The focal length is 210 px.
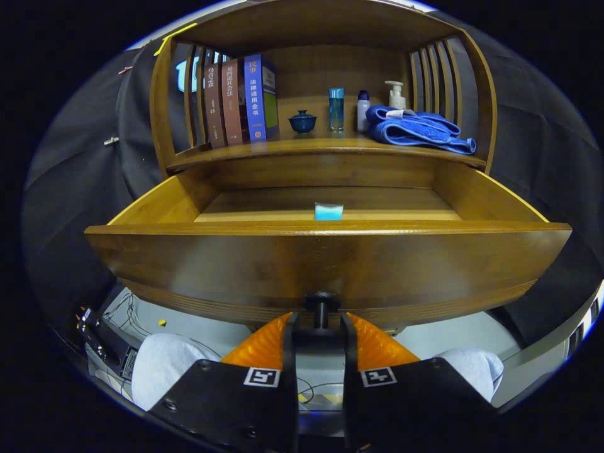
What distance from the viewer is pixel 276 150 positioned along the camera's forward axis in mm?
271

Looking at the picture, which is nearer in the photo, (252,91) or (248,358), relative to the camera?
(248,358)

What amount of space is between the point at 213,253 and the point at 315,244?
0.065 metres

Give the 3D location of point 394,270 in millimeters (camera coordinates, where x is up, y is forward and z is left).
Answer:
(-31, 113, -55)

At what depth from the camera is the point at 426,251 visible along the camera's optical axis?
0.336ft

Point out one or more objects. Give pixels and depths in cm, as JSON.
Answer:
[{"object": "dark knob", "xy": [322, 304], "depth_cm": 12.8}, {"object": "countertop", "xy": [318, 148], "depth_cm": 26.1}]

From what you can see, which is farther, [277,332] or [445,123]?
[445,123]

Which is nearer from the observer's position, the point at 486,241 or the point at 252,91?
the point at 486,241

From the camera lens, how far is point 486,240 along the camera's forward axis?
9.1cm

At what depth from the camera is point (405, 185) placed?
1.294 ft

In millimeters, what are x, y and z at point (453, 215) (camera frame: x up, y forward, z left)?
(26, 294, -268)

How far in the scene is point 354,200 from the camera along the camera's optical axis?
0.359m

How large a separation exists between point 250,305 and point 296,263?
0.068 metres

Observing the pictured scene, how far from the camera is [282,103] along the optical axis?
19.79 inches

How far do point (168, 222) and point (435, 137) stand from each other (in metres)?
0.457

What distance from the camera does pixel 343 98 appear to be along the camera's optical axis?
399 millimetres

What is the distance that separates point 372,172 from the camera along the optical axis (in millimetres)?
388

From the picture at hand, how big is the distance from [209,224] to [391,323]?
15.3 centimetres
